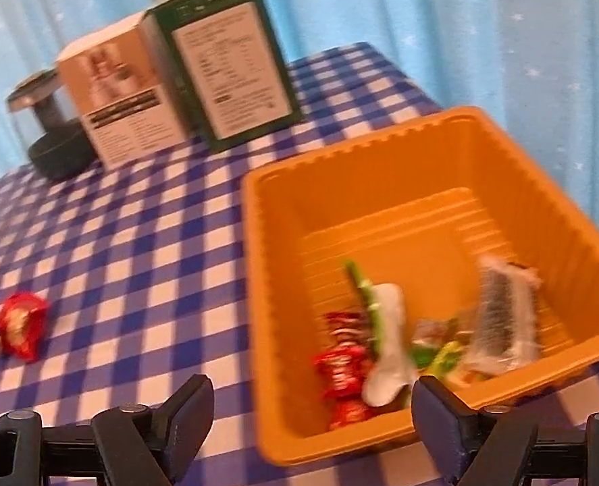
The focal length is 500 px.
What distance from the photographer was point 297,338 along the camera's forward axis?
0.32m

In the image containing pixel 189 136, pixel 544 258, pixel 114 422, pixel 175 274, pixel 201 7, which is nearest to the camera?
pixel 114 422

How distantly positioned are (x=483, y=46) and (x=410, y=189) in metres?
0.56

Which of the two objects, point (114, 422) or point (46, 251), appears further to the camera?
point (46, 251)

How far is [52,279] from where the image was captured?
0.52 m

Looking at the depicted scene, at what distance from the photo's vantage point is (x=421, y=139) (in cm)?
41.9

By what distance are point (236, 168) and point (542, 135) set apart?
656 mm

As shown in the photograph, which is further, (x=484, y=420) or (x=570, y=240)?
(x=570, y=240)

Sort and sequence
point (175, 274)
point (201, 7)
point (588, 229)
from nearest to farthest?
point (588, 229), point (175, 274), point (201, 7)

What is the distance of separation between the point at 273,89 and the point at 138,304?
0.30 metres

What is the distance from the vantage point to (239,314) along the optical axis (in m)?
0.40

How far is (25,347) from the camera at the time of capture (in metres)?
0.43

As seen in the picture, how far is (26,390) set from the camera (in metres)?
0.40

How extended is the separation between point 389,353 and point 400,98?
1.281 ft

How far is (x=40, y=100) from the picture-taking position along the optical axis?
689 mm

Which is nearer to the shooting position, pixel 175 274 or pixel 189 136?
pixel 175 274

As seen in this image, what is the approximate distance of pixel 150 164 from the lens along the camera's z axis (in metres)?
0.67

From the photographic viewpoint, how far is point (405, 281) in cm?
37.4

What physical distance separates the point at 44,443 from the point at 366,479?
0.23 meters

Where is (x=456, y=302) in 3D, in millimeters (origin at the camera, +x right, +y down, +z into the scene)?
(111, 42, 343)

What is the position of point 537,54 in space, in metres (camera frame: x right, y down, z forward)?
(0.429, -0.348, 0.803)

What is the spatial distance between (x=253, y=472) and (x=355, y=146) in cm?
27.0

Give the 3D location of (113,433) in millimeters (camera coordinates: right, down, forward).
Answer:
(-33, 34, 81)
